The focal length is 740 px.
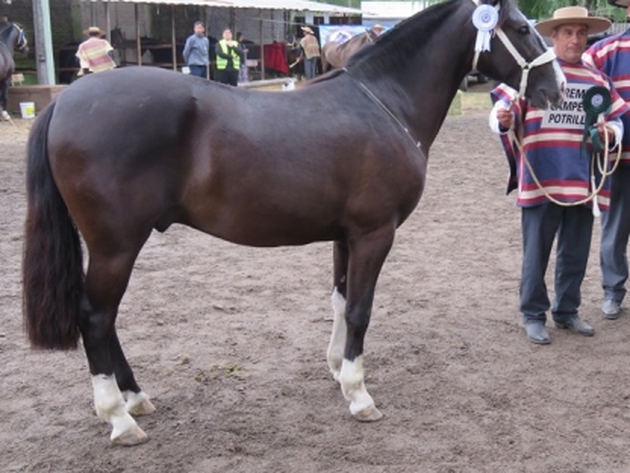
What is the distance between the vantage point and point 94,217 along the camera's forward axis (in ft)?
10.1

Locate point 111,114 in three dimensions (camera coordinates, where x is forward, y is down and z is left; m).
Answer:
(3.05, -0.50, 0.82)

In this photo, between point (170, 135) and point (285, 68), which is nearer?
point (170, 135)

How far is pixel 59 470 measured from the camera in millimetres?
3107

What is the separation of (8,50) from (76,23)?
723 centimetres

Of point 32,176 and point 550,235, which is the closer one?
point 32,176

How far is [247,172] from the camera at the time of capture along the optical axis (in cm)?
322

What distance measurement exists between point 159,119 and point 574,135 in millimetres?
2460

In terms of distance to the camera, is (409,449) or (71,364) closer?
(409,449)

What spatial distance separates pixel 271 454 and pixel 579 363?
6.22ft

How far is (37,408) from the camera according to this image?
366 cm

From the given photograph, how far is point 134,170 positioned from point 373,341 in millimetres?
1993

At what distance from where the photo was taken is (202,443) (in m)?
3.31

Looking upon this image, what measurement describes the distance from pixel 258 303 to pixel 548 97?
241 centimetres

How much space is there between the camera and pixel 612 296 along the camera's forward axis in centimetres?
479

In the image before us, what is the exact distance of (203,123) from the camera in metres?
3.18

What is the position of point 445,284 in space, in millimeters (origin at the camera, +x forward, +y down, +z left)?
(5481, 360, -984)

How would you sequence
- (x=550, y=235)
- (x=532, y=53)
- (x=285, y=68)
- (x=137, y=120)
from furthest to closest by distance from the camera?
(x=285, y=68) → (x=550, y=235) → (x=532, y=53) → (x=137, y=120)

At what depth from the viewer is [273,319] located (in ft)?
15.8

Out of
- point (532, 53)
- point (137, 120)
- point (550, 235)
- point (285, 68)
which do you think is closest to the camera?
point (137, 120)

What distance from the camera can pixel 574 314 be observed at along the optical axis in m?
4.57

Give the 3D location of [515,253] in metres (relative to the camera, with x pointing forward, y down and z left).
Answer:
(6.19, 0.15, -1.72)

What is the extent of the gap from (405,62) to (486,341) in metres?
1.78
